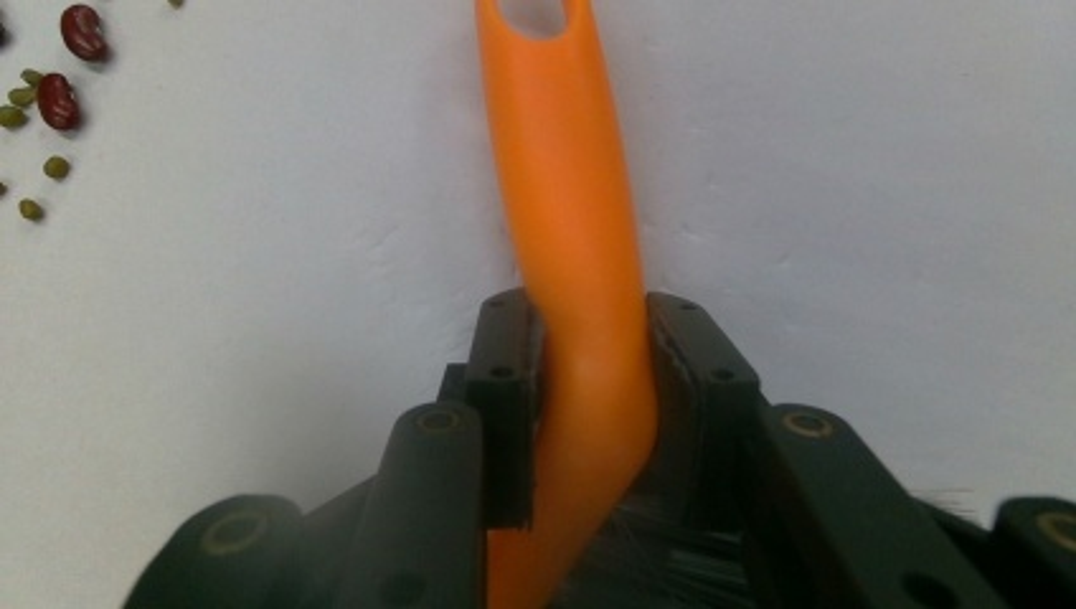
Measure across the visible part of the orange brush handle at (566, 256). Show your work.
True size ≈ 8.4 cm
Edge pixels: (562, 34), (573, 562)
Size in pixels = sqrt((573 - 562)^2 + (562 - 34)^2) = 528 px
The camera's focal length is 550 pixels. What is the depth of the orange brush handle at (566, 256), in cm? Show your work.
Distance = focal length * true size / size in pixels = 550 * 8.4 / 528 = 8.8 cm
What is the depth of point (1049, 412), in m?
0.104
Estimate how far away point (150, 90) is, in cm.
12.9
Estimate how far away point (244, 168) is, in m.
0.123
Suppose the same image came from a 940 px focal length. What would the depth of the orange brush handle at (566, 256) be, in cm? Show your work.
Distance = focal length * true size / size in pixels = 940 * 8.4 / 528 = 15.0 cm
